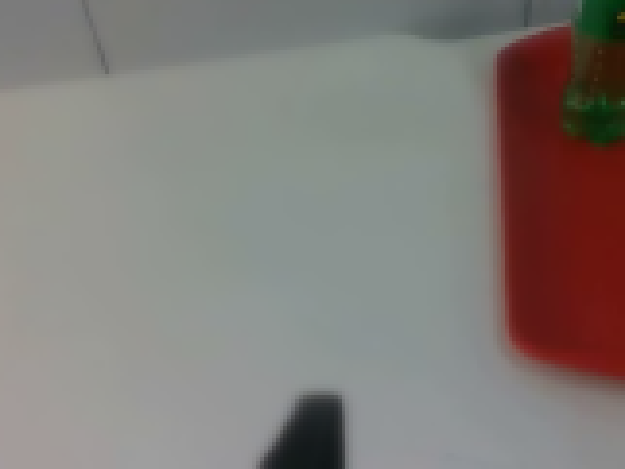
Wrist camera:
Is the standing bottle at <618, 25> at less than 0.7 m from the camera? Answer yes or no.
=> Yes
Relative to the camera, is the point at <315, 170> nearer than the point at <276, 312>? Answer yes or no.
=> No
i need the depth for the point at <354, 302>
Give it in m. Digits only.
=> 0.552
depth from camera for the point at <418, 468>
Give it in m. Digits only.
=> 0.464
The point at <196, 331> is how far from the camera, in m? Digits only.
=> 0.546
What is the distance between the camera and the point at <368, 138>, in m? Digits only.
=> 0.676
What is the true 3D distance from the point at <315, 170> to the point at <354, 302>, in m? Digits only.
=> 0.139
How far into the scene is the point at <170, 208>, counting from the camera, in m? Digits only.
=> 0.634
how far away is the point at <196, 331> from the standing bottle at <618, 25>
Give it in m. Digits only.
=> 0.346
